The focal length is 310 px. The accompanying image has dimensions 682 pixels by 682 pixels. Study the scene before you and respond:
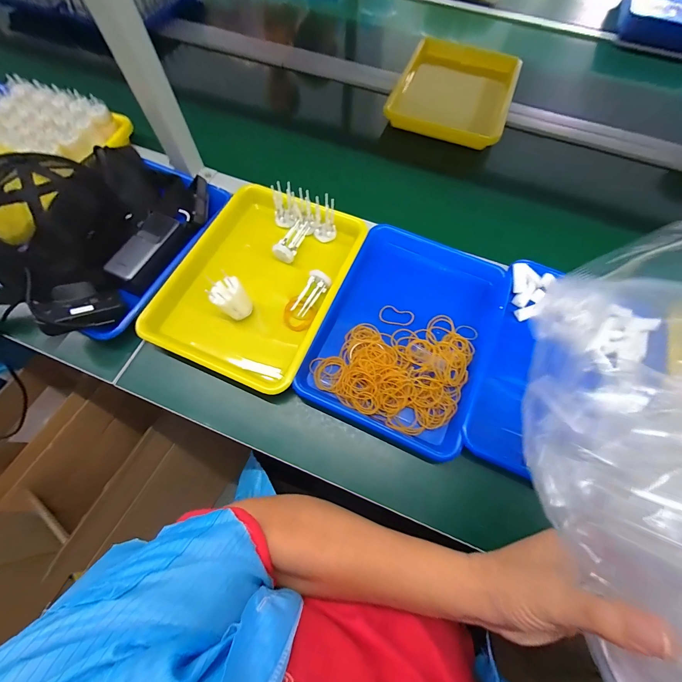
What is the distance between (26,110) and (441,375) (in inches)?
33.97

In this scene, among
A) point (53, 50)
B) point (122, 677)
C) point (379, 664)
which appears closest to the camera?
point (122, 677)

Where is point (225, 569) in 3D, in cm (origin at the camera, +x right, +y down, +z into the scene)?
(-9.3, 18.4, 24.9)

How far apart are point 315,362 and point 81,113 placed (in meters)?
0.650

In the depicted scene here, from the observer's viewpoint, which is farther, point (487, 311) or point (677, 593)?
point (487, 311)

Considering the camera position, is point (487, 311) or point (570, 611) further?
point (487, 311)

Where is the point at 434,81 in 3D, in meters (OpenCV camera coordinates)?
(0.231, -0.639, 0.757)

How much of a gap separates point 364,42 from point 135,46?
99.9 centimetres

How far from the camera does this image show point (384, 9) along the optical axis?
1016 mm

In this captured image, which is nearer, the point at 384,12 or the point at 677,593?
the point at 677,593

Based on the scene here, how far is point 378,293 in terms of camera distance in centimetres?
56.8

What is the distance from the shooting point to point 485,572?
0.264 m

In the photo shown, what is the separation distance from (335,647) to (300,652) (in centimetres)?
3.9

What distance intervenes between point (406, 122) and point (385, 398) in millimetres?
613

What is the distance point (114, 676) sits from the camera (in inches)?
6.16

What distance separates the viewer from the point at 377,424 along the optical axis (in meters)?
0.424

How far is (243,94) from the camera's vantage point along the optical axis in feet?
3.933

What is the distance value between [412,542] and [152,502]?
71.0cm

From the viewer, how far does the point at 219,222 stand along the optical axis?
1.762 feet

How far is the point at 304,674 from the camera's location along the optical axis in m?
0.216

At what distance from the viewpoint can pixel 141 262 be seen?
472mm

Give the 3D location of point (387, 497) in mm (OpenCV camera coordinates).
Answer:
(58, 196, 385)

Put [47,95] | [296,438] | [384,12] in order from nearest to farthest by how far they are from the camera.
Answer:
[296,438] → [47,95] → [384,12]
